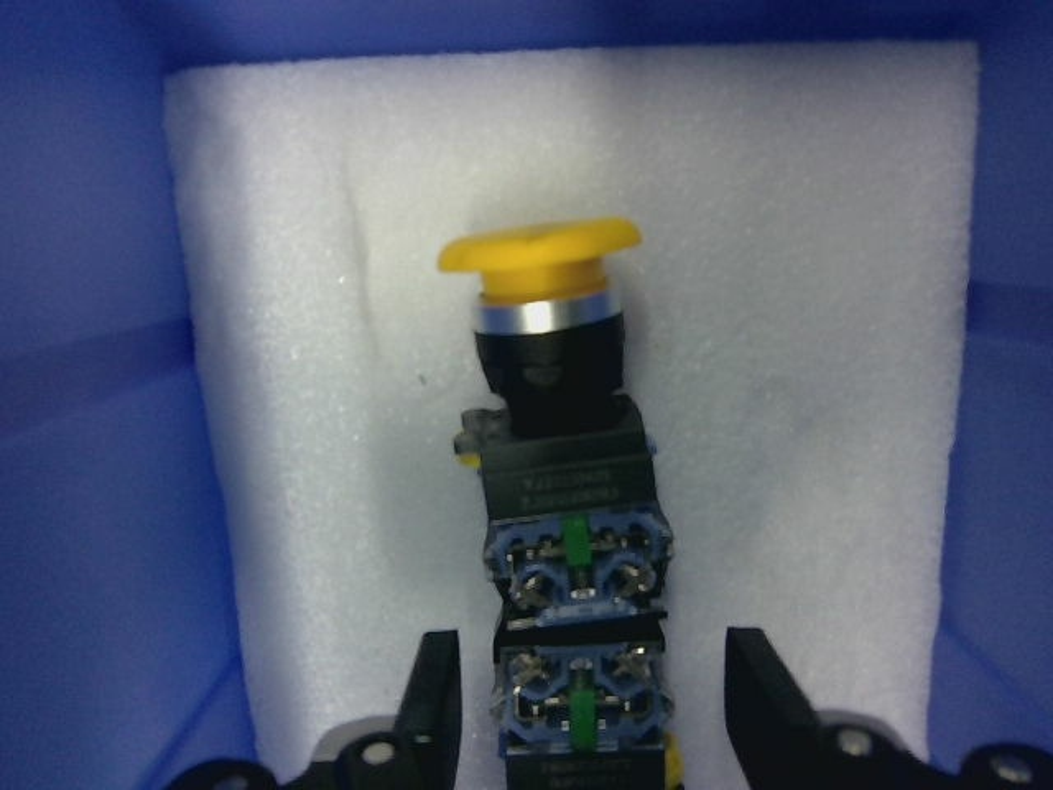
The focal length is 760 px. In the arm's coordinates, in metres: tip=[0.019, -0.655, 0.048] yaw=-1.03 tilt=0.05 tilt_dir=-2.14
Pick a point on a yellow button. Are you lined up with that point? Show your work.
Yellow button: at (535, 262)
Going straight down, the gripper lands at: (590, 671)
Offset right in the image ≈ -0.010 m
Offset up in the image ≈ 0.084 m
Image right, in the arm's axes = (cos(yaw), sin(yaw)) = (cos(-1.03), sin(-1.03)) = (0.515, -0.857)
Image up, in the arm's axes = (-sin(yaw), cos(yaw)) = (0.857, 0.515)
Move = offset right * image right + offset up * image up = -0.010 * (0.515, -0.857) + 0.084 * (0.857, 0.515) = (0.067, 0.052) m
New position = tip + move = (0.019, -0.655) + (0.067, 0.052) = (0.086, -0.603) m
Distance to move = sqrt(0.067^2 + 0.052^2) = 0.085 m
Lined up (within 0.02 m)? 0.085 >= 0.02, so no
